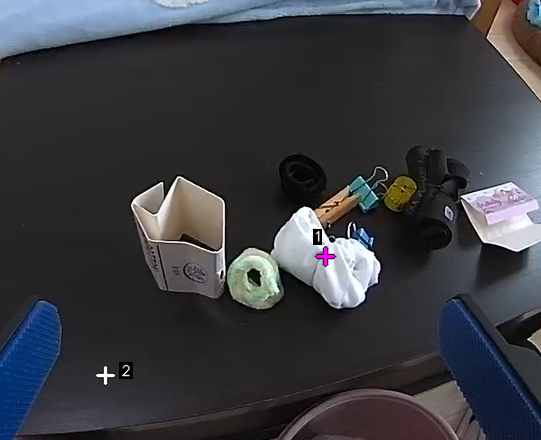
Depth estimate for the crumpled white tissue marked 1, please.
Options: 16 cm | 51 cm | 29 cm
29 cm
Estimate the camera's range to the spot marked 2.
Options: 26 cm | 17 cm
26 cm
